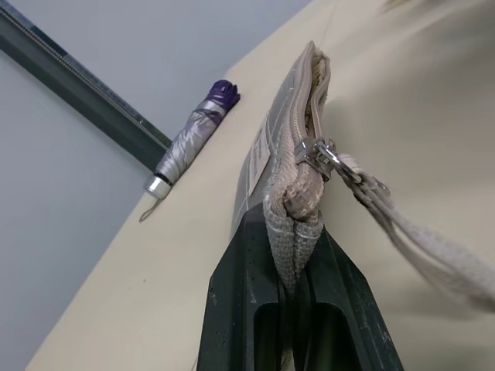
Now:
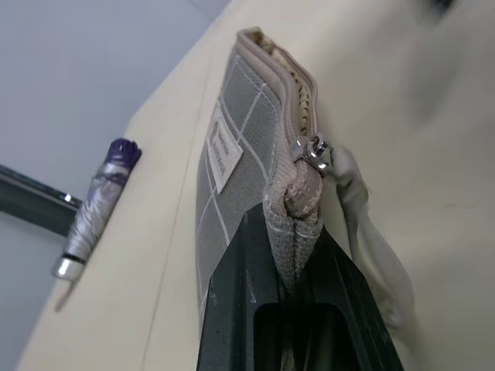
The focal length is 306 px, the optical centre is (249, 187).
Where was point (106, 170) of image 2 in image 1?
[206, 106]
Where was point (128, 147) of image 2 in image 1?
[230, 89]
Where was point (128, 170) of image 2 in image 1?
[225, 111]
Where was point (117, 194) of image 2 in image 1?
[211, 131]
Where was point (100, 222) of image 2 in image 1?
[192, 153]
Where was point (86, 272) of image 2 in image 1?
[171, 193]
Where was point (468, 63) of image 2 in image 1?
out of view
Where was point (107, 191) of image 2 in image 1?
[204, 126]
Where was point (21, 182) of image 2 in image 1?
[127, 107]
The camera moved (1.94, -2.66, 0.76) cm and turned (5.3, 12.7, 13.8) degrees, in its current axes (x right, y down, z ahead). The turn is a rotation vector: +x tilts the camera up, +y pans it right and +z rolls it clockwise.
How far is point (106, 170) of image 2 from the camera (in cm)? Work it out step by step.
In image 1: (206, 106)
Lens distortion: small
With the camera's turn undone = (206, 106) rotated by (-5.3, -12.7, -13.8) degrees = (120, 153)
Disparity in y = 153 - 170 = -17 px
Pixels from centre = 153 - 187 = -34 px
Depth = (focal length * move down - pixels from centre * move ahead) / disparity = (306 * (-2.66) - (-34) * 0.76) / (-17) = (-813.96 - (-25.84)) / (-17) = -788.12 / (-17) = 46.4 cm
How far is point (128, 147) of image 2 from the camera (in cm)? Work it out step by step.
In image 1: (230, 89)
Lens distortion: small
With the camera's turn undone = (230, 89) rotated by (-5.3, -12.7, -13.8) degrees = (141, 131)
Disparity in y = 131 - 147 = -16 px
Pixels from centre = 131 - 187 = -56 px
Depth = (focal length * move down - pixels from centre * move ahead) / disparity = (306 * (-2.66) - (-56) * 0.76) / (-16) = (-813.96 - (-42.56)) / (-16) = -771.4 / (-16) = 48.2 cm
